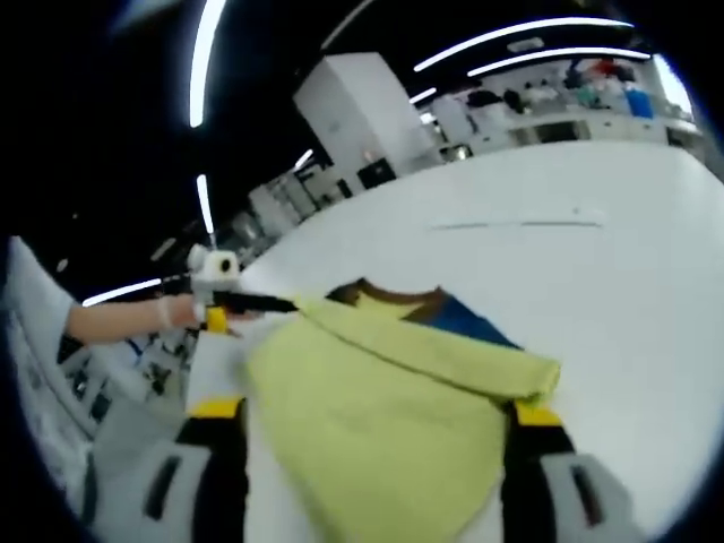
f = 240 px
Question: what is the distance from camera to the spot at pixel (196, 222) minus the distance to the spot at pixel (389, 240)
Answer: 405.5 centimeters

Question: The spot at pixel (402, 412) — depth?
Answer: 14.7 centimeters

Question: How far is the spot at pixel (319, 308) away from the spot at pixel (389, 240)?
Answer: 20.7 centimeters

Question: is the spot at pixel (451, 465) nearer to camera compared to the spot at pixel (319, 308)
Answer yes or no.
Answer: yes

